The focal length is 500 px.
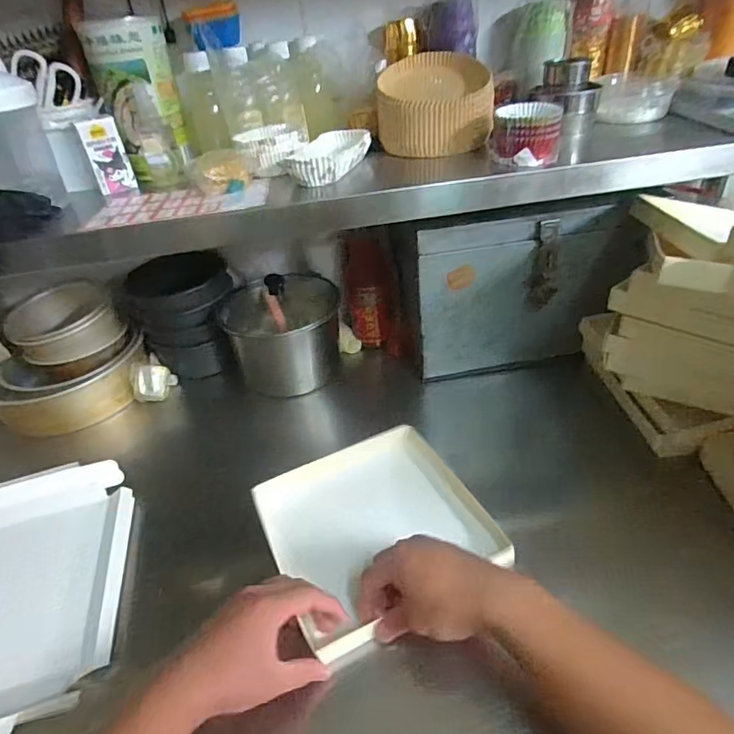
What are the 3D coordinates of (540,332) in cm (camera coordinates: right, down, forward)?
(25.8, -5.1, 74.8)

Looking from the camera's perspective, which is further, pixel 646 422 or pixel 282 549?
pixel 646 422

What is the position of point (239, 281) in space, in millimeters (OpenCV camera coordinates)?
(-227, -153, 899)

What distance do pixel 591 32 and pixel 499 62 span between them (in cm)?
12.9

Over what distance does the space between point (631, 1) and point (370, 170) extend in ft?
1.514

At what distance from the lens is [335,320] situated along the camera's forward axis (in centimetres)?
80.5

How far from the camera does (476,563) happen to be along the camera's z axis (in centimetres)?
41.7

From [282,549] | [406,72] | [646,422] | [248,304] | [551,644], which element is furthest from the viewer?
[248,304]

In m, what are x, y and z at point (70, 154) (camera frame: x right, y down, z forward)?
(-0.388, -0.278, 0.659)

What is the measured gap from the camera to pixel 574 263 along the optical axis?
695 mm

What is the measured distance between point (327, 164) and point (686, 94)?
0.499m

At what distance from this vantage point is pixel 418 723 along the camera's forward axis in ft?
1.582

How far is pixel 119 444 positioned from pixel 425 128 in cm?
67.7

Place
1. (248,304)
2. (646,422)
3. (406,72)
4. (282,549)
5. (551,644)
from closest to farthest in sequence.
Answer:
(551,644) → (282,549) → (646,422) → (406,72) → (248,304)

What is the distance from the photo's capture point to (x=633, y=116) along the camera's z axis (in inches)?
27.35

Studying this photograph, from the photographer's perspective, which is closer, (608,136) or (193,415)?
(608,136)

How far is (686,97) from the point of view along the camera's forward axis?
67.4 centimetres

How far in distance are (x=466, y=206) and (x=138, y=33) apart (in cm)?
47.9

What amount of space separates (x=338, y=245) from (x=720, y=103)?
546 mm

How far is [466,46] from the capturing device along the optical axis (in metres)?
0.693

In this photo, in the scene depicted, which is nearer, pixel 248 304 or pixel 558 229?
pixel 558 229

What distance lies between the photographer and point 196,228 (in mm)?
864

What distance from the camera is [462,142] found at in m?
0.635
